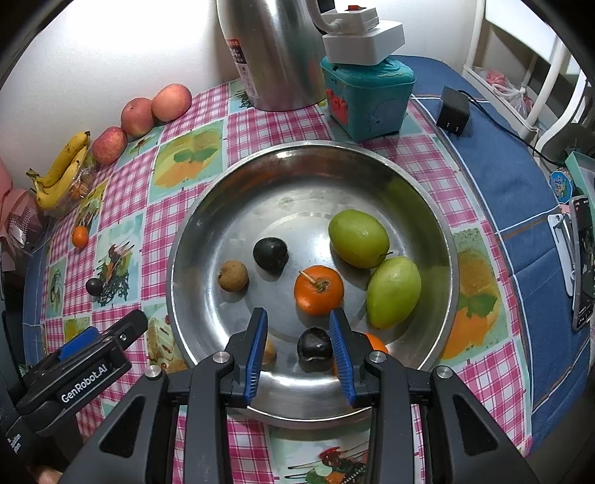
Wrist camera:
Rotate the picture 90 degrees clockwise: which edge, bottom or top, is the black adapter now closer to?
[1] bottom [2] top
-> 1
If I put my fingers on the right side of the orange at column 319, row 293, from the camera's view, are they between the orange at column 319, row 293 and the black adapter?
[1] no [2] yes
-> 2
